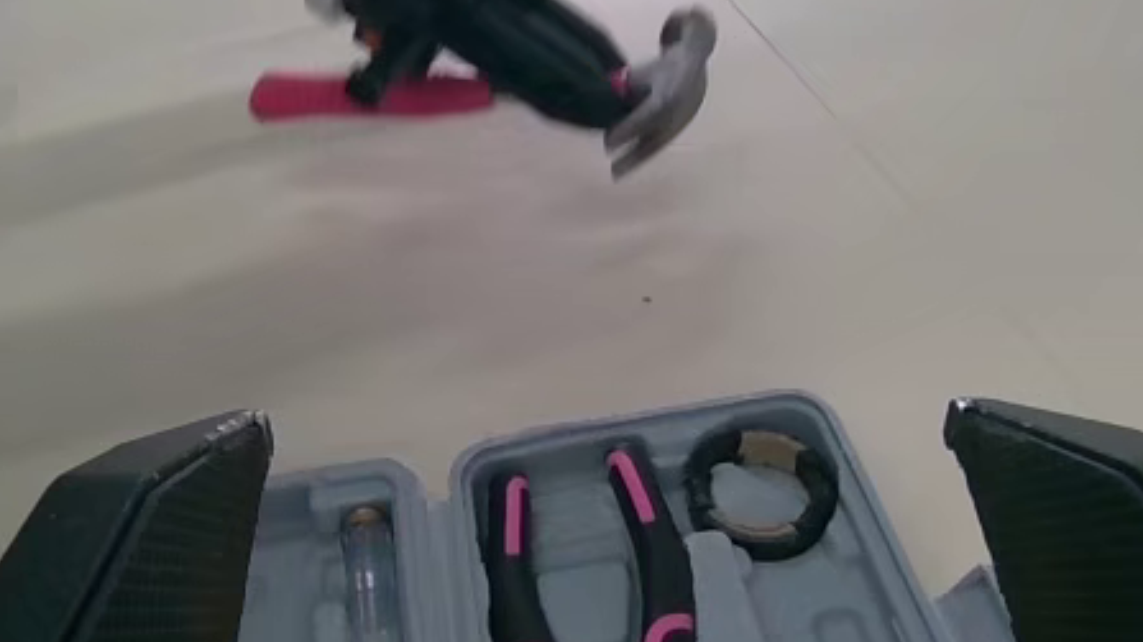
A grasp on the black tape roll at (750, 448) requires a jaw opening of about 4.4 cm.
